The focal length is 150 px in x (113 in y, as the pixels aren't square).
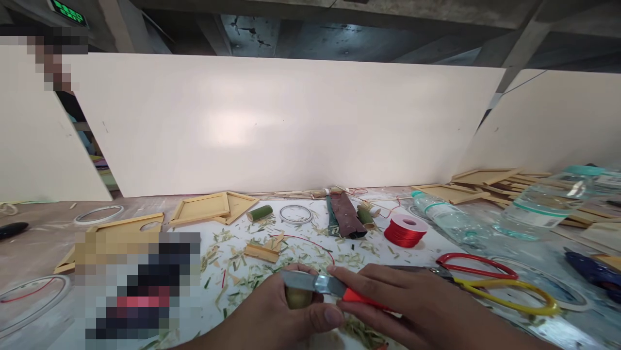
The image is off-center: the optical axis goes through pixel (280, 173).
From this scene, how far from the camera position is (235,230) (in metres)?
0.350

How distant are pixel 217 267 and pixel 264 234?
11.0cm

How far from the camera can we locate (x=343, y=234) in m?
0.327

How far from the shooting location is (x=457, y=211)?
13.77 inches

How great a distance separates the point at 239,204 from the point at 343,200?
308 mm

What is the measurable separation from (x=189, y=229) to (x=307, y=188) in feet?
1.266

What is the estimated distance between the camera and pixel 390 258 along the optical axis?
281 millimetres

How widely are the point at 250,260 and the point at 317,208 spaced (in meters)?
0.235

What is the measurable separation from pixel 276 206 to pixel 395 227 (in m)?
0.277

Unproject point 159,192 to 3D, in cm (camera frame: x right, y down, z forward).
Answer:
(-43.3, 9.1, 55.1)

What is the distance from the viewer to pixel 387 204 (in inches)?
18.18

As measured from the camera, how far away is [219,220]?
0.374 m

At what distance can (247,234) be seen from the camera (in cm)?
33.8

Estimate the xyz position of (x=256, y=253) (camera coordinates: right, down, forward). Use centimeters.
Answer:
(-4.4, 19.7, 28.6)

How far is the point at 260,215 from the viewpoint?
1.269 ft

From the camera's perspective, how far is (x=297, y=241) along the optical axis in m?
0.317

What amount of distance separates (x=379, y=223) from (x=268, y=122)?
3.808 feet

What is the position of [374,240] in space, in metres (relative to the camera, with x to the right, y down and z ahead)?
(0.200, 0.188, 0.326)
